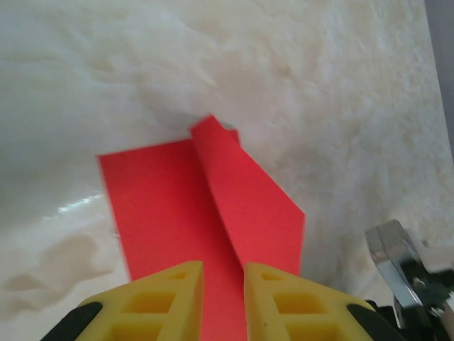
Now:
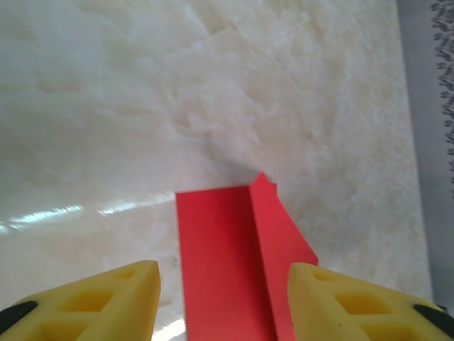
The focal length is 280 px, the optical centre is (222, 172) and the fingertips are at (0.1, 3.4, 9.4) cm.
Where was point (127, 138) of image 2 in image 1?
[22, 90]
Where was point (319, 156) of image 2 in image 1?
[302, 95]
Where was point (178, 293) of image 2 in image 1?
[119, 262]
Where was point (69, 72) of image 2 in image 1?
out of view
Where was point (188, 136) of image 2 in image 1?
[111, 81]
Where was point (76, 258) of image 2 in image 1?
out of view
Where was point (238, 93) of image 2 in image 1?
[178, 26]
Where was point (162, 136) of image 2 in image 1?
[74, 84]
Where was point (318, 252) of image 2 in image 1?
[306, 207]
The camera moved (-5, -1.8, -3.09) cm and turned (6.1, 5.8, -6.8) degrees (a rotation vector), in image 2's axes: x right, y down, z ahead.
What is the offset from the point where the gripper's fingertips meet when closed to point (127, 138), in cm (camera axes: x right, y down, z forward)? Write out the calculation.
In image 1: (22, 90)
Lens distortion: small
With the camera's turn undone = (22, 90) rotated by (-6.1, -5.8, 6.8) degrees = (-7, 91)
Parallax in x = -7 − 127 = -134 px
Pixels from centre = -7 − 222 = -229 px
Depth = (focal length × move right − pixels from centre × move ahead) / parallax = (280 × (-5) − (-229) × (-3.09)) / (-134) = (-1400 − 707.61) / (-134) = -2107.61 / (-134) = 15.7 cm
Right of the camera = (x − centre x) × depth / focal length = (127 − 222) × 15.7 / 280 = -5.3 cm
Down from the camera = (y − centre y) × depth / focal length = (138 − 172) × 15.7 / 280 = -1.9 cm
From the fingertips = (right, down, depth) − fingertips = (-5.3, -1.9, 15.7) − (0.1, 3.4, 9.4) = (-5.4, -5.3, 6.3) cm
Is that point where the fingertips would close? no
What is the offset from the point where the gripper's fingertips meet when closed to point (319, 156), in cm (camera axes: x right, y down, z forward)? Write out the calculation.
In image 1: (302, 95)
Lens distortion: small
With the camera's turn undone = (302, 95) rotated by (-6.1, -5.8, 6.8) degrees = (277, 136)
Parallax in x = 277 − 319 = -42 px
Pixels from centre = 277 − 222 = 55 px
Depth = (focal length × move right − pixels from centre × move ahead) / parallax = (280 × (-5) − 55 × (-3.09)) / (-42) = (-1400 − (-169.95)) / (-42) = -1230.05 / (-42) = 29.3 cm
Right of the camera = (x − centre x) × depth / focal length = (319 − 222) × 29.3 / 280 = 10.2 cm
Down from the camera = (y − centre y) × depth / focal length = (156 − 172) × 29.3 / 280 = -1.7 cm
From the fingertips = (right, down, depth) − fingertips = (10.2, -1.7, 29.3) − (0.1, 3.4, 9.4) = (10.1, -5.1, 19.9) cm
Is that point where the fingertips would close? no
